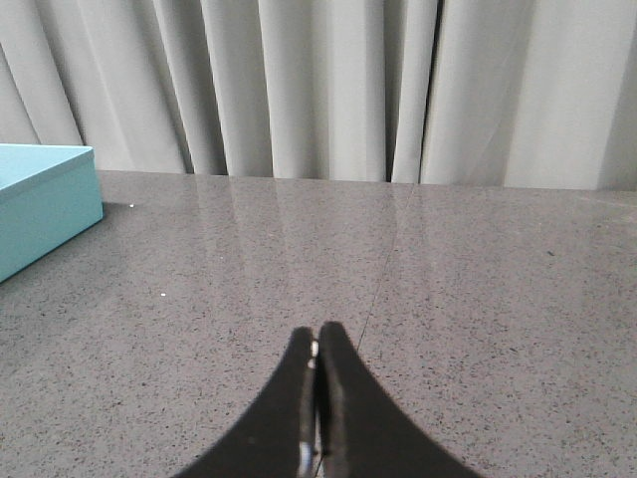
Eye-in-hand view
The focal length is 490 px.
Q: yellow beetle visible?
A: No
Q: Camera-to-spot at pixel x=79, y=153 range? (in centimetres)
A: 67.6cm
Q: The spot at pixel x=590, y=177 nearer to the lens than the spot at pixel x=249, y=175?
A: Yes
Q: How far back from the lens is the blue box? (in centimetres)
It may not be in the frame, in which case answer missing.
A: 59.3cm
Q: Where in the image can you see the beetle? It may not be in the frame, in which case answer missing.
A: missing
